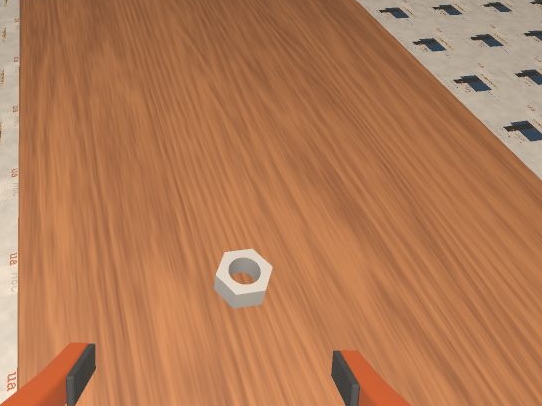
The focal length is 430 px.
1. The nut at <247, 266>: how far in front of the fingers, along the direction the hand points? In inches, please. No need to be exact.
Something like 7 inches.
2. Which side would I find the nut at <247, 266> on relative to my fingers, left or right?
I'd say right.
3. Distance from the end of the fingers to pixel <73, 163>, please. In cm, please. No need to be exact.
Close to 32 centimeters.
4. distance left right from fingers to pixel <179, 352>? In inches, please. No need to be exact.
Estimate: 1 inch to the left.
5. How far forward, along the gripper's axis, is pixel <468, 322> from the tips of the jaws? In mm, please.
176 millimeters from the fingertips.
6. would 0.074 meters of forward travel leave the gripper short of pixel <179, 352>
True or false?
true
